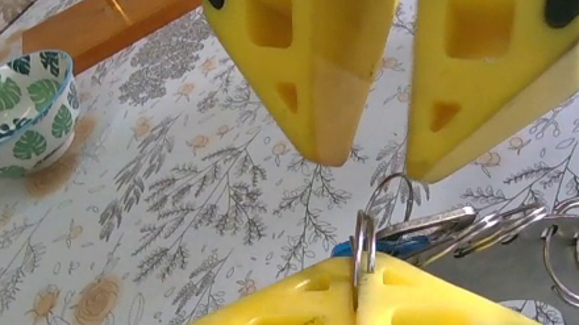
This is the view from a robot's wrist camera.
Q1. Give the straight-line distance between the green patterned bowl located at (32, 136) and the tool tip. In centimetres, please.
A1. 34.8 centimetres

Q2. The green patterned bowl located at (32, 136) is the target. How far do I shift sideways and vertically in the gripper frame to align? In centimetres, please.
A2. 22.6 centimetres to the left, 11.2 centimetres down

